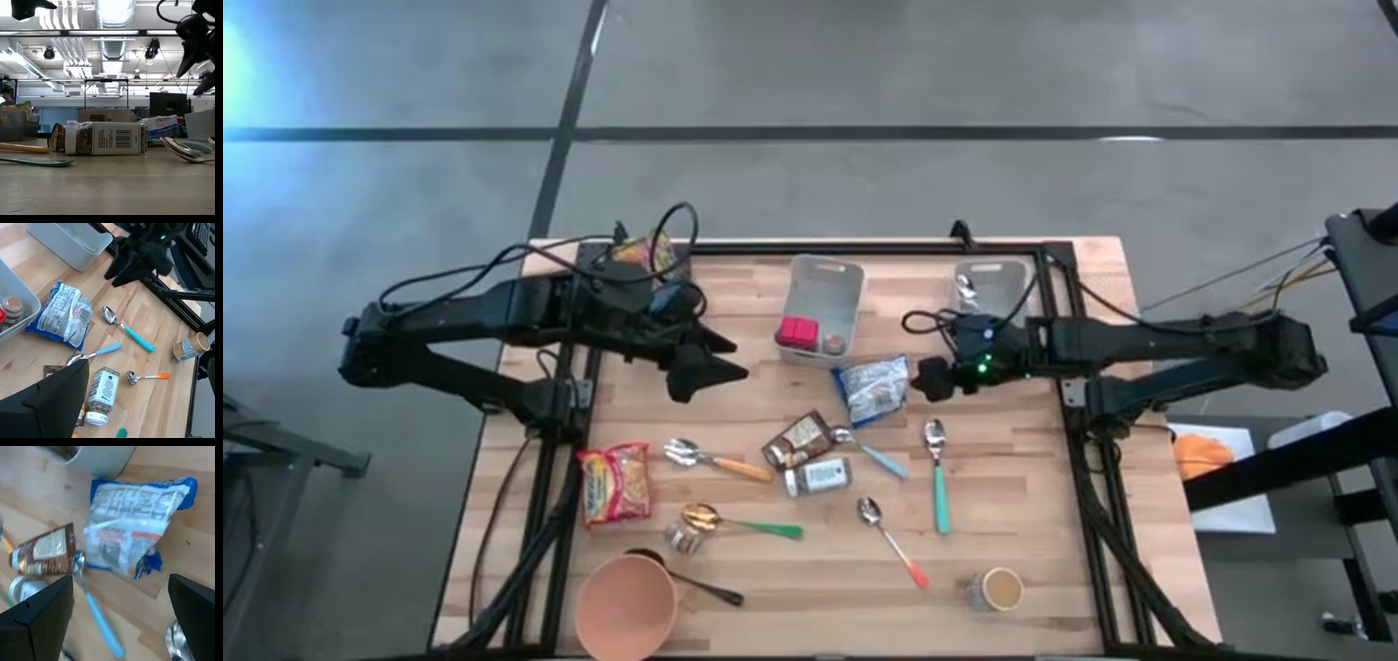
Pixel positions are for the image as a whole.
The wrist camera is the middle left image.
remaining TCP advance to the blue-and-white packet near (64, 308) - 29.4 cm
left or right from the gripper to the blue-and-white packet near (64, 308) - left
